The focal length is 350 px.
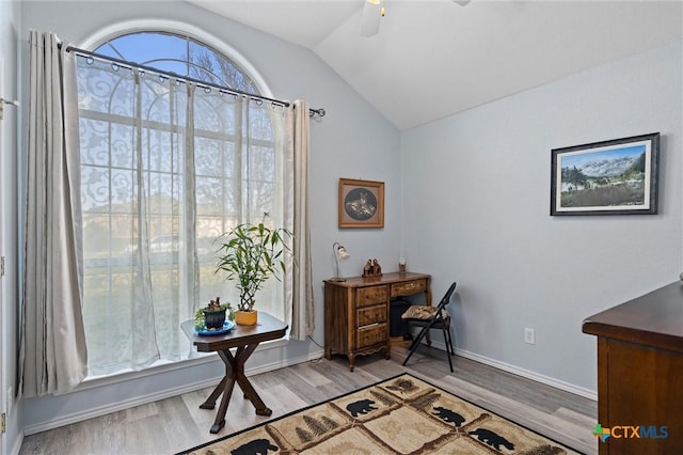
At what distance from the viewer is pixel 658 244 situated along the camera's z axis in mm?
2195

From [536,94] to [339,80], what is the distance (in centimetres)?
179

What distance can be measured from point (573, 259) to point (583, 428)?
113 centimetres

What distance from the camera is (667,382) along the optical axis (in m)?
0.82

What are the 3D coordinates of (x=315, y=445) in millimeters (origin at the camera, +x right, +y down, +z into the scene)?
(-148, 1237, 1957)

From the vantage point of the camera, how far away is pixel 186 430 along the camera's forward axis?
6.95 ft

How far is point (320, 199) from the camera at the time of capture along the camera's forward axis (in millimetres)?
3336

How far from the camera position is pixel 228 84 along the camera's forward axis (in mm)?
2885

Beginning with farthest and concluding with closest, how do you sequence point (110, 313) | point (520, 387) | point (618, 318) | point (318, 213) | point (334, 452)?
point (318, 213) > point (520, 387) > point (110, 313) > point (334, 452) > point (618, 318)

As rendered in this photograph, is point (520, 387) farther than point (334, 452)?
Yes

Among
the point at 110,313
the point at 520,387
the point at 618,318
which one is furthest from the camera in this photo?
the point at 520,387

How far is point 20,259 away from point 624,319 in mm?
2863

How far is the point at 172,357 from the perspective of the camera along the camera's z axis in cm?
248

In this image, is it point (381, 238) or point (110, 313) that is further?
point (381, 238)

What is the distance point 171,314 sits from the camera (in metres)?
2.47

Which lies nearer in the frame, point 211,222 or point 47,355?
point 47,355

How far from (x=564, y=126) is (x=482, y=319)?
175 cm

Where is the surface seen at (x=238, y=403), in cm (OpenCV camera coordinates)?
(-73, 125, 245)

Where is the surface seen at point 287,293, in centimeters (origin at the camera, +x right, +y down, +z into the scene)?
(-47, 57, 302)

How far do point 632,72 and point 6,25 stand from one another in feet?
12.1

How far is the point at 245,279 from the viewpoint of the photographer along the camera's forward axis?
93.5 inches

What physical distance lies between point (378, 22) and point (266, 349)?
8.72 feet

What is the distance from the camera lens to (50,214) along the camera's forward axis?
2.01 meters
